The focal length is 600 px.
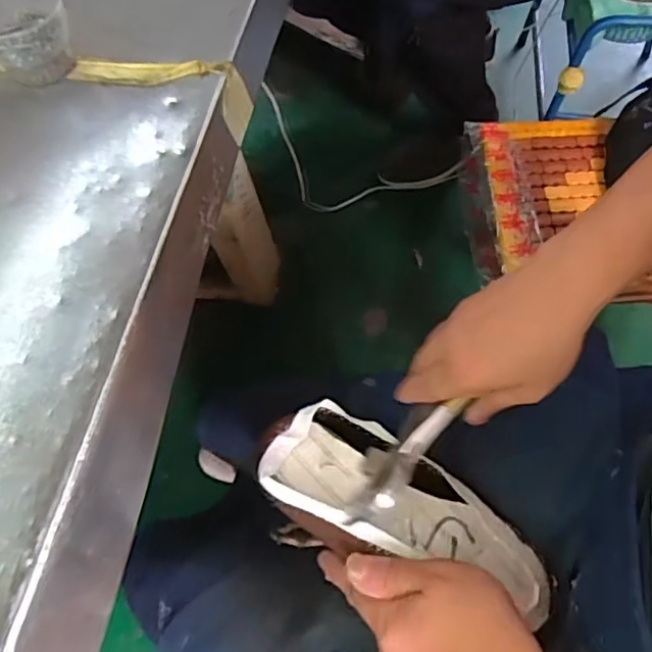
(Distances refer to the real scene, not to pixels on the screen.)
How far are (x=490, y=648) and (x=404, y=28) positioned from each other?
0.736m

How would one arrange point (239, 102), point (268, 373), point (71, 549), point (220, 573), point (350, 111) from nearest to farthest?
point (71, 549) < point (239, 102) < point (220, 573) < point (268, 373) < point (350, 111)

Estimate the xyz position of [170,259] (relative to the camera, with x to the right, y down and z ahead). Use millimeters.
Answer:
(-91, -44, 385)

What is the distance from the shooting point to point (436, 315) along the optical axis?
105.9cm

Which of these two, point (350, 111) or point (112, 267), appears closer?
point (112, 267)

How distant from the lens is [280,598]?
47.7 centimetres

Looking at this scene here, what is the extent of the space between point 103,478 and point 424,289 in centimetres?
79.8

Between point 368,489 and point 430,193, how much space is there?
0.809 metres

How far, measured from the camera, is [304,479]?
0.440 meters

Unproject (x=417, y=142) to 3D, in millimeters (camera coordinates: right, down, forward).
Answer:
(182, -362, 1116)

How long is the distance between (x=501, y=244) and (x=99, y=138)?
394 millimetres

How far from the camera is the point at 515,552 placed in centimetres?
44.2

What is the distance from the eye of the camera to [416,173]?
1120 millimetres

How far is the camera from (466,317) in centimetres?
38.1

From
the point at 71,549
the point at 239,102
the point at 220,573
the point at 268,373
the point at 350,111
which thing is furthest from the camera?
the point at 350,111

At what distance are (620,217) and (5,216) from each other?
38.0 cm

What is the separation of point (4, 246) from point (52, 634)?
210 mm

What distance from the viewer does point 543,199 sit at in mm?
616

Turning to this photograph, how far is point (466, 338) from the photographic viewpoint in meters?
0.377

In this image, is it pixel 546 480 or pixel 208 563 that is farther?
pixel 208 563

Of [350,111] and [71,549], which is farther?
[350,111]

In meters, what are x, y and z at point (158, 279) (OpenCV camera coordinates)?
(-0.096, -0.031, 0.377)

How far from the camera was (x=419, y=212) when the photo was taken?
111.0 centimetres
